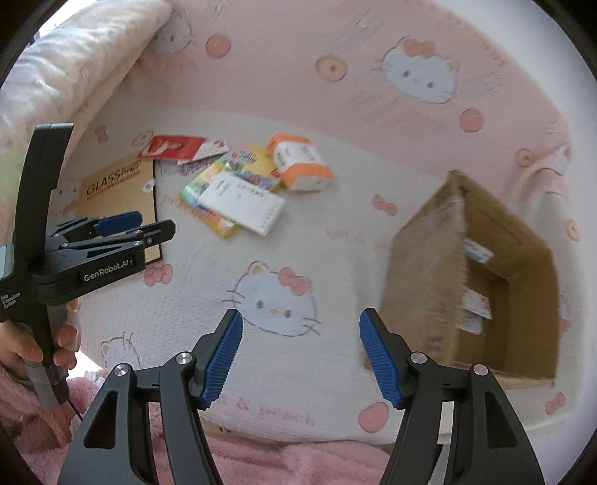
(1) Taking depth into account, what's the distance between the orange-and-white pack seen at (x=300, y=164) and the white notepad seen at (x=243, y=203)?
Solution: Approximately 116 mm.
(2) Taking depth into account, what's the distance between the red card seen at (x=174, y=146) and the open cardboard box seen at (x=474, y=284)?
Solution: Approximately 714 mm.
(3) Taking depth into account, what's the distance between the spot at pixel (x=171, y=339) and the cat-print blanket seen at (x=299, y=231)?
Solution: Approximately 274 mm.
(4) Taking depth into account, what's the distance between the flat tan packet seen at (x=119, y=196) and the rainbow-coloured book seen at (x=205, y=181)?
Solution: Approximately 189 mm.
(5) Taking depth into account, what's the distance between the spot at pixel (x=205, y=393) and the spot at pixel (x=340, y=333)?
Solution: Approximately 297 mm.
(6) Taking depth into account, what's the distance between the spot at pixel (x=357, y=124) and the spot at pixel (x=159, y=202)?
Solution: Approximately 460 mm.
